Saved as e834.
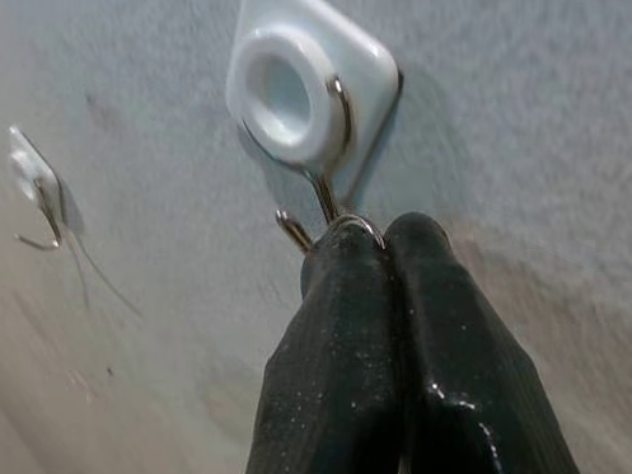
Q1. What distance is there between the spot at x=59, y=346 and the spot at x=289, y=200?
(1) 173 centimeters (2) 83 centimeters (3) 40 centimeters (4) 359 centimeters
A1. 3

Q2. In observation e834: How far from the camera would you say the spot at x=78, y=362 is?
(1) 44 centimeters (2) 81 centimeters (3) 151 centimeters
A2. 1

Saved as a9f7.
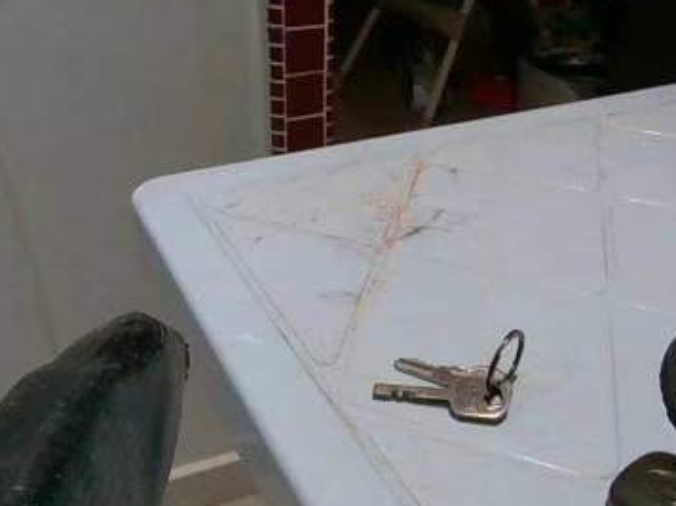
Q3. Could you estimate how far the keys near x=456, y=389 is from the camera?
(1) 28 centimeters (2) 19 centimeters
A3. 1

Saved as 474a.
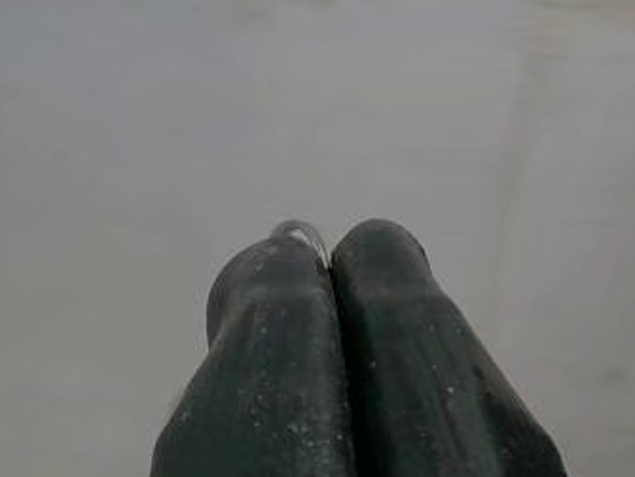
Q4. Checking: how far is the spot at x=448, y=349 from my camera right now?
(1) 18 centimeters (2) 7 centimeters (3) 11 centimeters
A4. 2

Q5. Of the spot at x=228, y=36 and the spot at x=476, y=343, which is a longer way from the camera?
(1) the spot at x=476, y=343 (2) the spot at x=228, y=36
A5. 2

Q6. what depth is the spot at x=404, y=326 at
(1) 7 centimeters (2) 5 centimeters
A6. 1

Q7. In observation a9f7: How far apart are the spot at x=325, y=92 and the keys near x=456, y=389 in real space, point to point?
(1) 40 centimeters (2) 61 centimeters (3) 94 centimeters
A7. 2

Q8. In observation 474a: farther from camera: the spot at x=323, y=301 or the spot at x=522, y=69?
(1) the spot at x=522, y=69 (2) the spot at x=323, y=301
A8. 1

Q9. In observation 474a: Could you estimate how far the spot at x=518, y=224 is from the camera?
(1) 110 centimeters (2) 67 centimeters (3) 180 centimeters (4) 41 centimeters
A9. 2

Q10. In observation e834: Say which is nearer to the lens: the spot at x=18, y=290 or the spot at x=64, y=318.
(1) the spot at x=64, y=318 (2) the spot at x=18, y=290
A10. 1

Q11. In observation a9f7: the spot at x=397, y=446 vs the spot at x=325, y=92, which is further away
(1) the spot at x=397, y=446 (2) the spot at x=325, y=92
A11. 2

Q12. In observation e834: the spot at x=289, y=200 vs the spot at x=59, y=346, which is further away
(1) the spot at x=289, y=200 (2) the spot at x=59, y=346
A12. 2

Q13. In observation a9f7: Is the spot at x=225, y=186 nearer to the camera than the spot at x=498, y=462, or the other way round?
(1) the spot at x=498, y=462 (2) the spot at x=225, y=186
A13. 1

